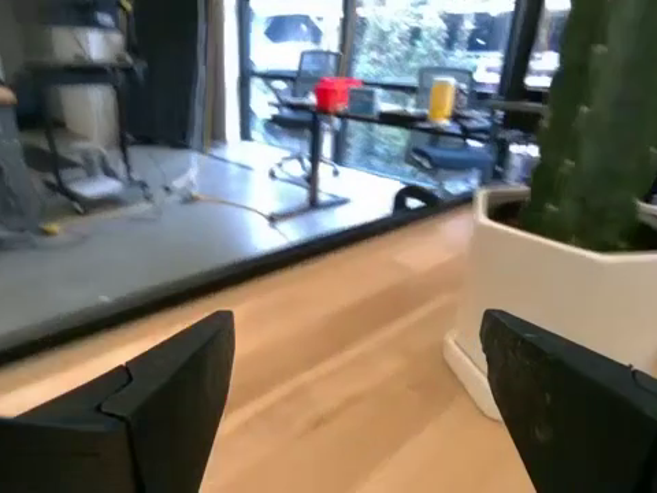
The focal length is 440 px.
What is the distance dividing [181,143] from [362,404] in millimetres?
4125

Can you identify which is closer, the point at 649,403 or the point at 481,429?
the point at 649,403

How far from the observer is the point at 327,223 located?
2.954m

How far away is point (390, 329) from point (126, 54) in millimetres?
3062

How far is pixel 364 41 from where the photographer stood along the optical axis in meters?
3.736

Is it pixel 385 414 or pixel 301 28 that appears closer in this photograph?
pixel 385 414

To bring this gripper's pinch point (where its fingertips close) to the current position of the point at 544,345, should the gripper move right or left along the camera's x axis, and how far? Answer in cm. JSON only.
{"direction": "right", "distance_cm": 3.6}

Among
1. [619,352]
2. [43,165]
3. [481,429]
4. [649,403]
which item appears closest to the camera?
[649,403]

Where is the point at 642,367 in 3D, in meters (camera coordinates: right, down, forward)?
(0.192, 0.074, 0.279)

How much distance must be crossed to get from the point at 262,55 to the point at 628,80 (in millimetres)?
4490

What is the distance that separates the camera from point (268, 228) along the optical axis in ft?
9.266

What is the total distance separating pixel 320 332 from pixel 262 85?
4.364 m

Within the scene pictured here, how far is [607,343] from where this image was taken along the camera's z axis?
0.857ft

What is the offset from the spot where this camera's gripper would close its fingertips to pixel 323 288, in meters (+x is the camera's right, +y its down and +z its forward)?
(-0.010, 0.025, 0.367)

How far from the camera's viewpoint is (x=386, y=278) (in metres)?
0.509

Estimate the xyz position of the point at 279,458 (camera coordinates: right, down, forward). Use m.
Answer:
(-0.030, 0.131, 0.270)

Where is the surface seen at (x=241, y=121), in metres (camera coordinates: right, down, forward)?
(-0.920, -1.317, 4.632)

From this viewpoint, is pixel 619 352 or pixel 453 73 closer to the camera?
pixel 619 352

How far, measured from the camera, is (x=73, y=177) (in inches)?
125.96

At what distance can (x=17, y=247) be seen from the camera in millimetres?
2282

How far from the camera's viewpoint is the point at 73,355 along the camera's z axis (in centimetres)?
33.8

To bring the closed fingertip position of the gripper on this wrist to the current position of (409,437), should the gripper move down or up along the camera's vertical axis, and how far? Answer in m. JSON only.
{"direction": "down", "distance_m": 0.107}

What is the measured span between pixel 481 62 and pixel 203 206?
2283mm

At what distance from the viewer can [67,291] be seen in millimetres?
1918

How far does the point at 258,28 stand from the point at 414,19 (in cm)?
156.1

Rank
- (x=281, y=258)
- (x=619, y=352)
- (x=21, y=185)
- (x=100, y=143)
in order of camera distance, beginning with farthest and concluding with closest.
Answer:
(x=100, y=143)
(x=21, y=185)
(x=281, y=258)
(x=619, y=352)

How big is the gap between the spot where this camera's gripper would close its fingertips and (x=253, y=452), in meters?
0.201
